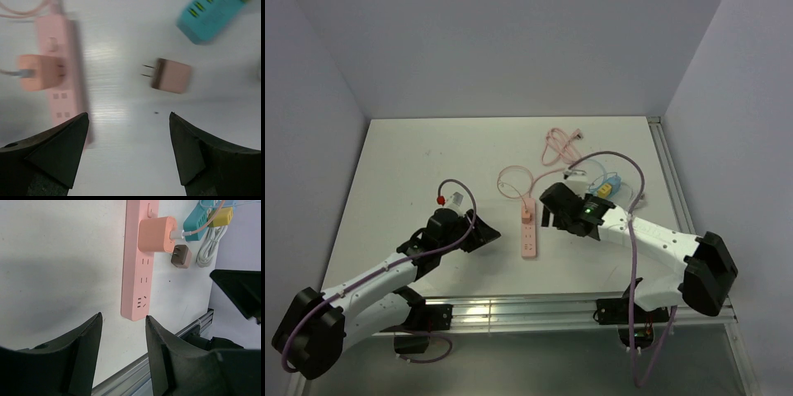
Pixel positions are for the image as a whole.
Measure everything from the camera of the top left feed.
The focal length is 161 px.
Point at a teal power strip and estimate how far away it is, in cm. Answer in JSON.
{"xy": [207, 16], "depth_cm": 19.1}
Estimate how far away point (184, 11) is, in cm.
19.5
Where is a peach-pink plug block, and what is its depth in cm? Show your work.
Location: (39, 72)
Opposite edges: (39, 55), (43, 89)
Span in pixels = sqrt((43 - 39)^2 + (89 - 55)^2) = 34 px
Physical span: about 3.9 cm
Distance = focal length * physical span / span in pixels = 161 * 3.9 / 34 = 18.5 cm
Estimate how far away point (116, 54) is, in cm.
24.0
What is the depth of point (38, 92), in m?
0.264
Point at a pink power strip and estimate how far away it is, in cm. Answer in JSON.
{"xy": [61, 82], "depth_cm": 22.7}
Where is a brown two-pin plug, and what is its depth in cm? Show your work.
Location: (171, 76)
Opposite edges: (162, 90), (169, 60)
Span in pixels = sqrt((169 - 162)^2 + (90 - 60)^2) = 31 px
Physical span: about 4.1 cm
Distance = focal length * physical span / span in pixels = 161 * 4.1 / 31 = 21.3 cm
